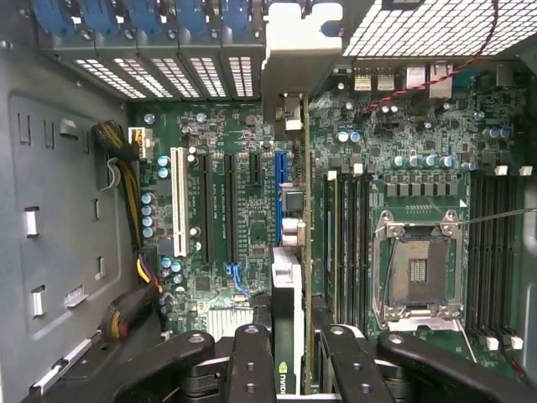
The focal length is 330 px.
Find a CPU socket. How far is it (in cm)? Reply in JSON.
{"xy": [416, 285], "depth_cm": 28.0}
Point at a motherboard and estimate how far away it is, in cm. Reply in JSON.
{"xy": [407, 168], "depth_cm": 27.4}
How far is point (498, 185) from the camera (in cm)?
27.1
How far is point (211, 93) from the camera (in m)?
0.25
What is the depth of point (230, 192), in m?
0.27
